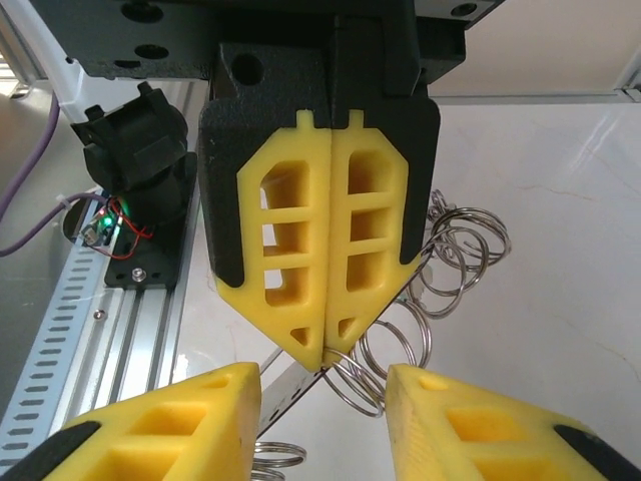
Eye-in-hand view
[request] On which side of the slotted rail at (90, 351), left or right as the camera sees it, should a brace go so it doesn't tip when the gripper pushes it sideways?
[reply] left
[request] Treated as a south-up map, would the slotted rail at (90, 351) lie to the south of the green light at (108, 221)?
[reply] no
